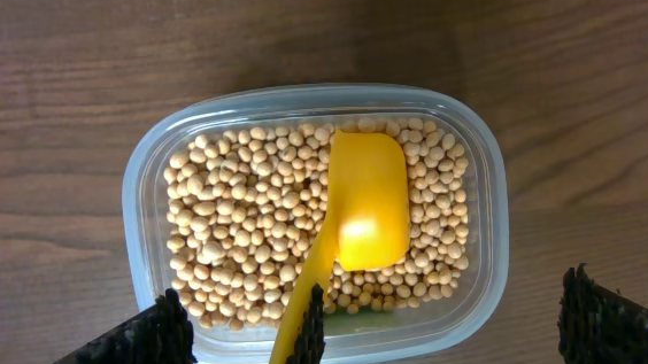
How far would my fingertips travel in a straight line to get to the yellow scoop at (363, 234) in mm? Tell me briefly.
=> Estimated at 58 mm.
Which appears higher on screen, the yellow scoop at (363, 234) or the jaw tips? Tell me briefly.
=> The yellow scoop at (363, 234) is higher in the image.
